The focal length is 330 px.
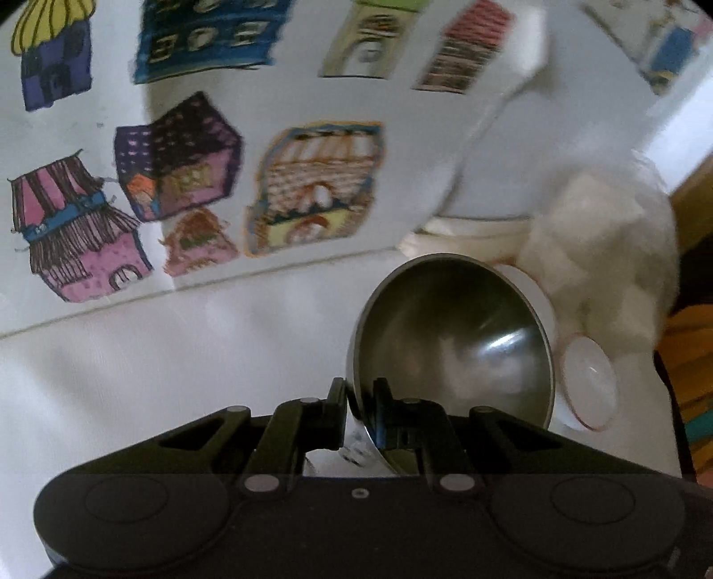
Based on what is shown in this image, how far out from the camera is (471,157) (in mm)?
217

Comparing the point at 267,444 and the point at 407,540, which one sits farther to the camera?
the point at 267,444

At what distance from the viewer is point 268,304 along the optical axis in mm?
226

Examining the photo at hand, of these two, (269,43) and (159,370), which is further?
(159,370)

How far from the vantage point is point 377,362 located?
16.7cm

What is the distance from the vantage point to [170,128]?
0.360 ft

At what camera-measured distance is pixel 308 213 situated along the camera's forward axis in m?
0.204

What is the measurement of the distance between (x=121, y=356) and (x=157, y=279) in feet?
0.191

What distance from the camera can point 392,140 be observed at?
0.176 metres

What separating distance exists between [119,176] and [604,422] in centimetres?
39.0

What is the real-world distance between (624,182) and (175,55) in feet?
1.068

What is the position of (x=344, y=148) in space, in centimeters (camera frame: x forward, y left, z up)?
(16.8, 0.9, 8.7)

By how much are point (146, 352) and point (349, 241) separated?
16.5 centimetres

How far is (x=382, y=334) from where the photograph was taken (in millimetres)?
171

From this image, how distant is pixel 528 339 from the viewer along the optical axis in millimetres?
187

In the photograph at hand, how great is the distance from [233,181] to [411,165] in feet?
0.370

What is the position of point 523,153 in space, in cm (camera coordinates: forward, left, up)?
(23.2, -13.5, 12.7)

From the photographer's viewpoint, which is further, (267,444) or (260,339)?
(260,339)

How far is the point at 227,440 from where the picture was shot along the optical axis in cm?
7.5

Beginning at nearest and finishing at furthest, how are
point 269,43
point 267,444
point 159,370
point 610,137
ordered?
point 267,444
point 269,43
point 159,370
point 610,137

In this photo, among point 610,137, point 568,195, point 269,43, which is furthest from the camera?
point 610,137

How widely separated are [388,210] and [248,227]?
0.331ft

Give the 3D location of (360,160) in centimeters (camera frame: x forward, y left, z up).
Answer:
(18.2, 0.0, 8.6)
